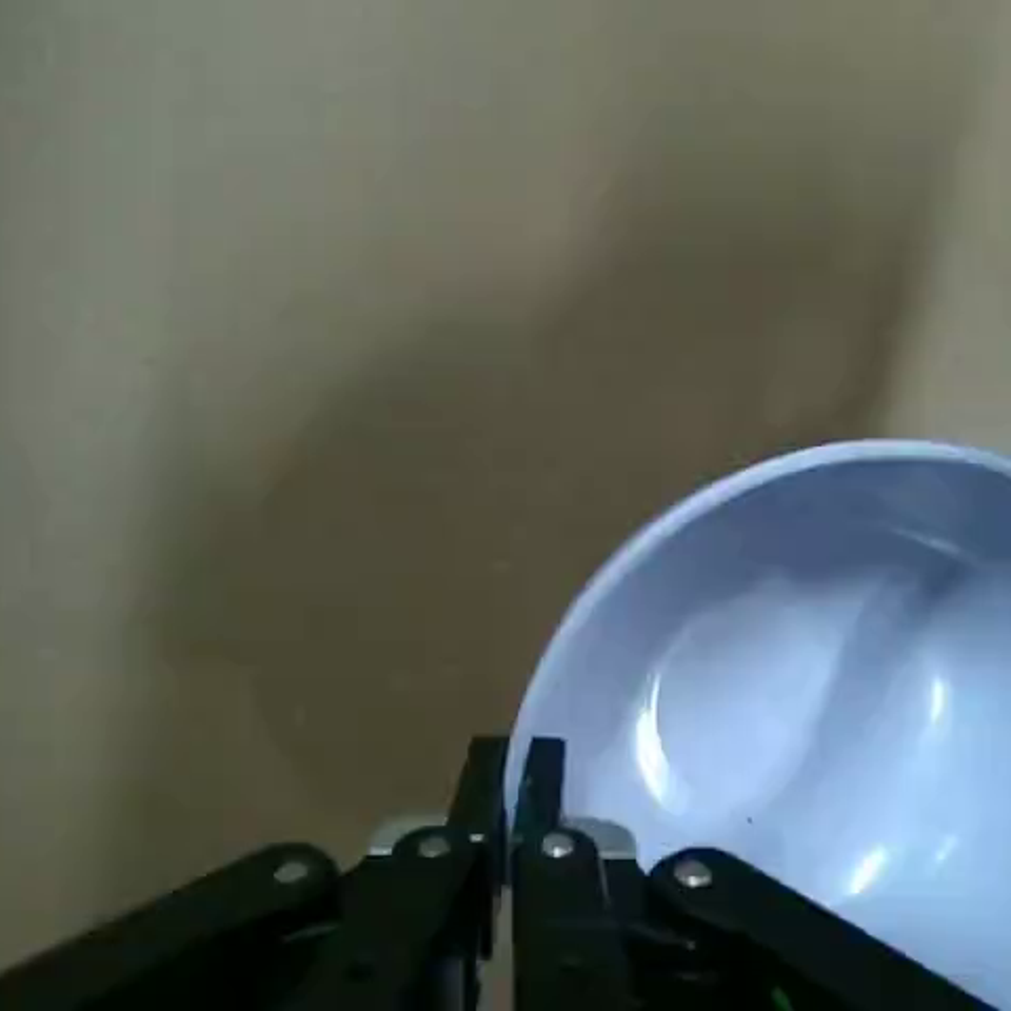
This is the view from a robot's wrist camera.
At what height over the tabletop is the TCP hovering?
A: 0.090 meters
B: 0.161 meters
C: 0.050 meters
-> C
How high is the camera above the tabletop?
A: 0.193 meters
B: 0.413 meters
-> A
